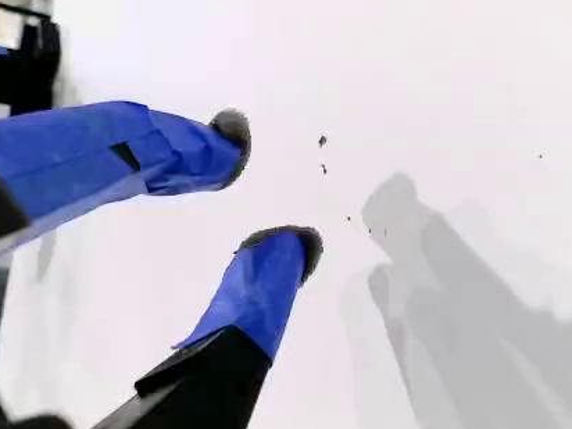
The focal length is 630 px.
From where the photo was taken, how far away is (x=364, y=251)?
0.504ft

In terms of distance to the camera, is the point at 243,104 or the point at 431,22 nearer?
the point at 431,22

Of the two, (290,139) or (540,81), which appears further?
(290,139)

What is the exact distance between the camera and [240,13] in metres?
0.228

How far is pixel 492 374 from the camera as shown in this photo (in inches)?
4.58

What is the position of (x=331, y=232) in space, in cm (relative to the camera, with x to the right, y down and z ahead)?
(1.2, 0.5, 16.6)

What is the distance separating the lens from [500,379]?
0.376ft

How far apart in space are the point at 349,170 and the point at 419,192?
2.9 cm

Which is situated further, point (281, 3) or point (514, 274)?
point (281, 3)

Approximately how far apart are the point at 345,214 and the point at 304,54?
0.179ft

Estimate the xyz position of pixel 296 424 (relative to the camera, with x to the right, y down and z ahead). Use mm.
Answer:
(3, 56, 173)

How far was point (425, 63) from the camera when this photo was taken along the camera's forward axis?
0.138m

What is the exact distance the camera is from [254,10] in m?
0.218

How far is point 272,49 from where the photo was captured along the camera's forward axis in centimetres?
20.4

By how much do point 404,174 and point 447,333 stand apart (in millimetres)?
37

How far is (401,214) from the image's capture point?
142 millimetres

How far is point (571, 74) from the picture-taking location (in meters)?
0.105

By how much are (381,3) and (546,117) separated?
0.063 metres

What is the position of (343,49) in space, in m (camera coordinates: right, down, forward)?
(0.016, -0.045, 0.168)

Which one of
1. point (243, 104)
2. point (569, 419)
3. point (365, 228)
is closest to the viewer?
point (569, 419)

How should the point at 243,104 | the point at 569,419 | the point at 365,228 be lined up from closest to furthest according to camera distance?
1. the point at 569,419
2. the point at 365,228
3. the point at 243,104

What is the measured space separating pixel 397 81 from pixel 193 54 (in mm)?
139
